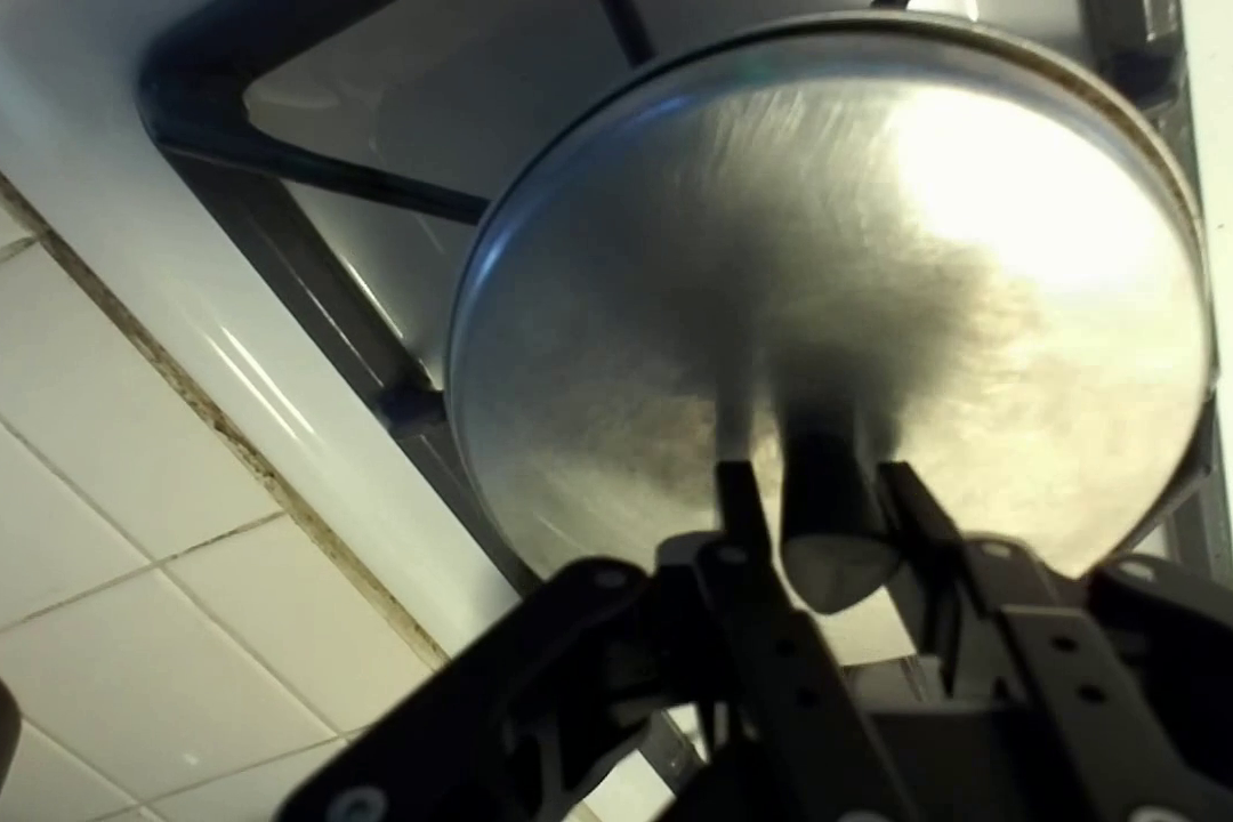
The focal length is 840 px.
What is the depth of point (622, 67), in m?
0.230
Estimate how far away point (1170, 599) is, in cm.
11.3
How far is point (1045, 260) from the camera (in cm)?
14.0
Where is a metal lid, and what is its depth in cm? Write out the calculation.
Position in the image: (851, 235)
Edge pixels: (460, 294), (1203, 292)
Apparent size = √((1203 - 460)² + (294 - 292)²) = 743 px
Real size ≈ 13.1 cm
Distance from the camera = focal length · real size / apparent size = 840 · 13.1 / 743 = 14.8 cm
